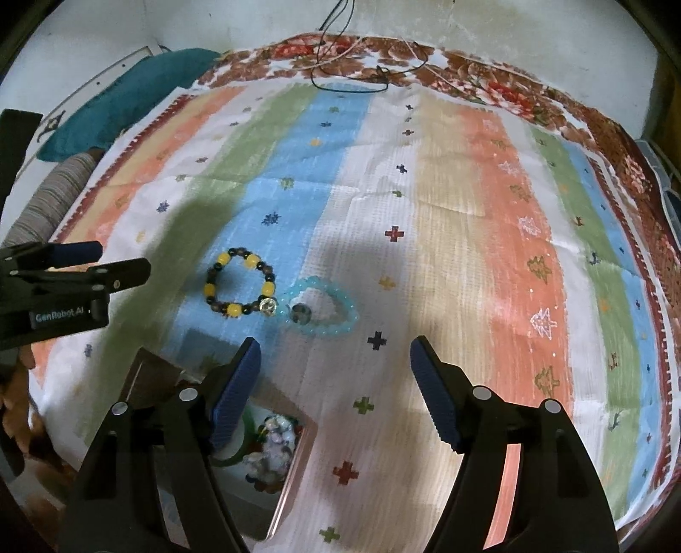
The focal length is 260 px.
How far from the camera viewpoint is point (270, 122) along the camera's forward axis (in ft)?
1.350

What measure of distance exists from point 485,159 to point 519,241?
0.569 feet

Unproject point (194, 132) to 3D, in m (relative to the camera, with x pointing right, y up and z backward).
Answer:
(-0.303, 0.303, -0.423)

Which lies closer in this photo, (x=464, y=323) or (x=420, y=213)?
(x=464, y=323)

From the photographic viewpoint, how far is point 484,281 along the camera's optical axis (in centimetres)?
24.4

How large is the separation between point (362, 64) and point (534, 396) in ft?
2.698

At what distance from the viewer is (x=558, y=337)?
0.690 ft

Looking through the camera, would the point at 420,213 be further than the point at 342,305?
Yes

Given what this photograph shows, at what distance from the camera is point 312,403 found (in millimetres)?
197

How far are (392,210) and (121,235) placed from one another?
38.8 centimetres

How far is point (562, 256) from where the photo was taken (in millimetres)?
260

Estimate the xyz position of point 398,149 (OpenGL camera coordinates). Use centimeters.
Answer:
(8.6, 19.1, -34.8)

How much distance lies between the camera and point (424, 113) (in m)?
0.419

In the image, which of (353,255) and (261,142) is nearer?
(353,255)

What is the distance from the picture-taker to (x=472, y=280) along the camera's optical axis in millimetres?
245

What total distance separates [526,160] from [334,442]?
535mm

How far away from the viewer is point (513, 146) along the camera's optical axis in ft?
1.260
